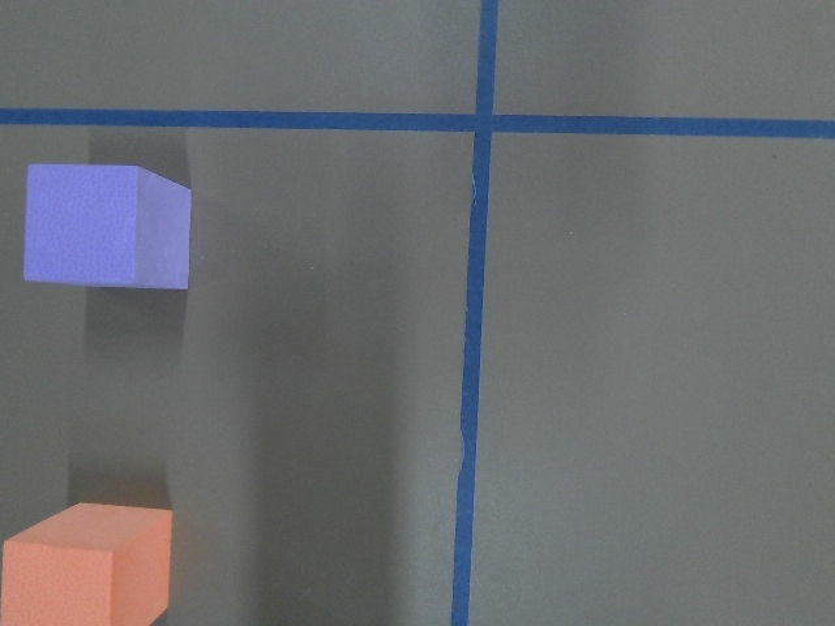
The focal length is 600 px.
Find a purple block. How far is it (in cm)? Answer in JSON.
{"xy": [106, 224], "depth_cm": 30.7}
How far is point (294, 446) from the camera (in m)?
0.362
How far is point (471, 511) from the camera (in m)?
0.355
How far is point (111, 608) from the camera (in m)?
0.306
